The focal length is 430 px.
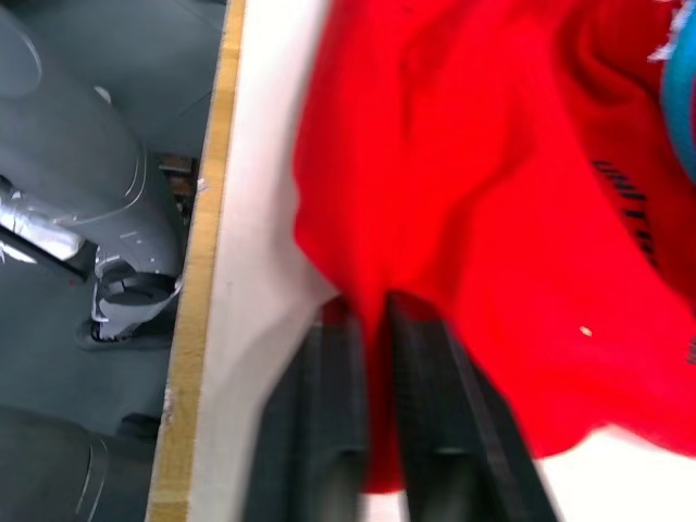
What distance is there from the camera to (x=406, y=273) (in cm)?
11.0

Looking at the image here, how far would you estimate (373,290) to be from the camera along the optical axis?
0.09 metres

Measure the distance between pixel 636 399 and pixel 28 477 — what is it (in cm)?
30.5

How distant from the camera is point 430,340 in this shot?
74 millimetres

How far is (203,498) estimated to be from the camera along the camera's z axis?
0.09 meters

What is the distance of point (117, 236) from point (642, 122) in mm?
398

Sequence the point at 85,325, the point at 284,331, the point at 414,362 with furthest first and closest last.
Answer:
the point at 85,325
the point at 284,331
the point at 414,362

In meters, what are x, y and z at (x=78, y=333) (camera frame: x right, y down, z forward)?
(-0.442, 0.123, 0.691)

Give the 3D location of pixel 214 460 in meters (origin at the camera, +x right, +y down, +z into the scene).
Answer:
(-0.031, 0.046, 0.097)

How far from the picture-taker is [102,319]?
61.4 centimetres

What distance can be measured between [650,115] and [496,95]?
0.06 meters

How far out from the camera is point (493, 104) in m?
0.14

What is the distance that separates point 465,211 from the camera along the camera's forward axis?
0.12 meters

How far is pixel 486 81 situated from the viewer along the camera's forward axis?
0.15 meters

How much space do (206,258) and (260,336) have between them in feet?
0.09

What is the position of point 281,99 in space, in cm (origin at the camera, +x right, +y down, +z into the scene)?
(-2.3, -5.3, 14.3)

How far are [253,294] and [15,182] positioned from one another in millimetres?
274

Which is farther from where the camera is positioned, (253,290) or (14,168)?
(14,168)

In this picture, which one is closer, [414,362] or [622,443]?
[414,362]

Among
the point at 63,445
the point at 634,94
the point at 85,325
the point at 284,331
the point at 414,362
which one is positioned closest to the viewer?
the point at 414,362

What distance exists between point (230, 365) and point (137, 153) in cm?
31.4

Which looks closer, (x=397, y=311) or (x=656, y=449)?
(x=397, y=311)

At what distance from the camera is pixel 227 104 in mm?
139
